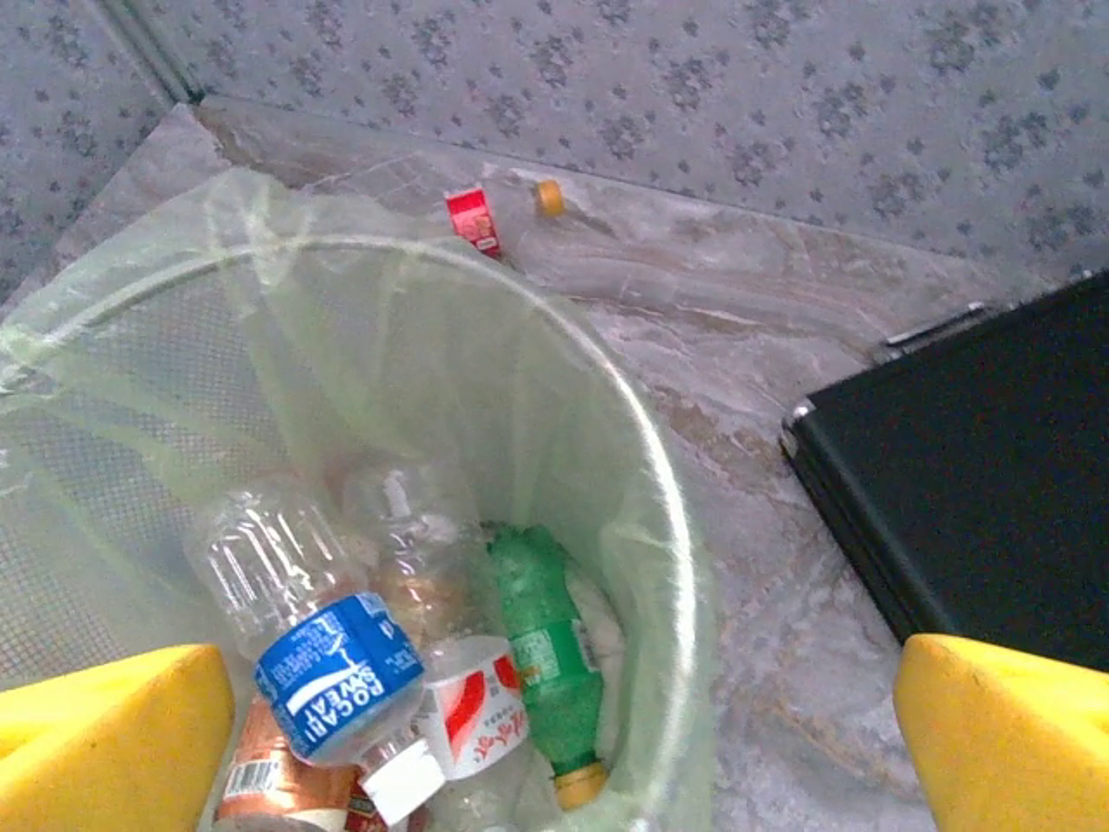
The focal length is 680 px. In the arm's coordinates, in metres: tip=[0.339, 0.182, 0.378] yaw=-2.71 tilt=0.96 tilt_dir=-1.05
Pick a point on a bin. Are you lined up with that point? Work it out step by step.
Bin: pixel (666, 503)
Where the gripper would land, going straight down: (637, 768)
Offset right in the picture ≈ 0.019 m
Offset up in the picture ≈ 0.054 m
Picture right, in the arm's axes = (cos(yaw), sin(yaw)) = (cos(-2.71), sin(-2.71)) = (-0.908, -0.418)
Picture up, in the arm's axes = (-sin(yaw), cos(yaw)) = (0.418, -0.908)
Move = offset right · picture right + offset up · picture up = 0.019 · (-0.908, -0.418) + 0.054 · (0.418, -0.908) = (0.005, -0.057) m
Goal = tip + move = (0.339, 0.182) + (0.005, -0.057) = (0.344, 0.125) m
Length of the move = √(0.005² + (-0.057)²) = 0.057 m
Lined up (within 0.02 m)? 0.057 ≥ 0.02, so no
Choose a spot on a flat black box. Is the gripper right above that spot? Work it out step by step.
Flat black box: pixel (988, 460)
Where the gripper would land, going straight down: (637, 768)
Offset right in the picture ≈ 0.219 m
Offset up in the picture ≈ 0.156 m
Picture right, in the arm's axes = (cos(yaw), sin(yaw)) = (cos(-2.71), sin(-2.71)) = (-0.908, -0.418)
Picture up, in the arm's axes = (-sin(yaw), cos(yaw)) = (0.418, -0.908)
Move = offset right · picture right + offset up · picture up = 0.219 · (-0.908, -0.418) + 0.156 · (0.418, -0.908) = (-0.134, -0.233) m
Goal = tip + move = (0.339, 0.182) + (-0.134, -0.233) = (0.205, -0.051) m
Length of the move = √((-0.134)² + (-0.233)²) = 0.269 m
Lined up (within 0.02 m)? 0.269 ≥ 0.02, so no
